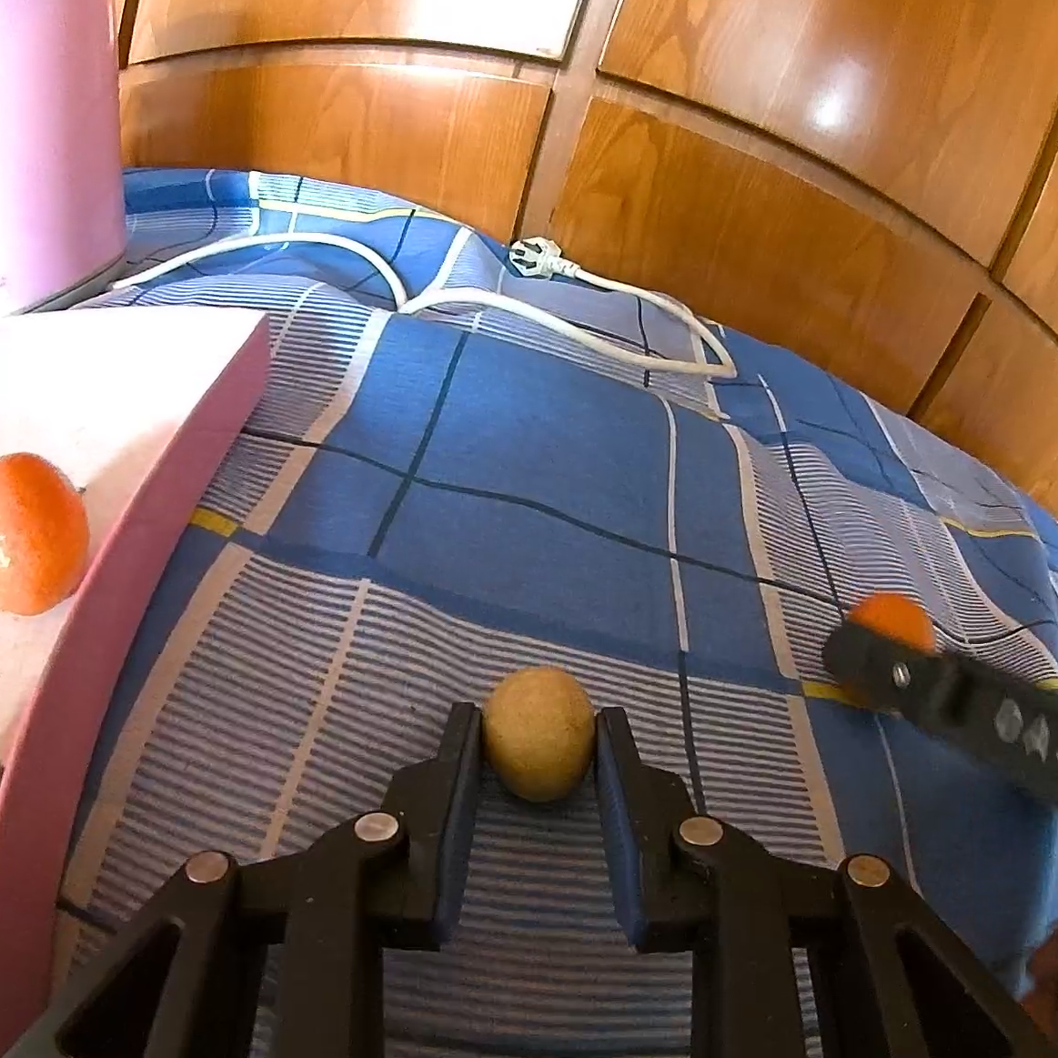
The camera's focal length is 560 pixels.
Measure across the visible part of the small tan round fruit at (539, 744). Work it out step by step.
Actual size ≈ 3.0 cm
Edge pixels: (539, 666), (539, 803)
Apparent size = 803 - 666 = 137 px
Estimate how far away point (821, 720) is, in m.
0.16
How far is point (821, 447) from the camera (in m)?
0.29
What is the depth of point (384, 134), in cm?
29.9
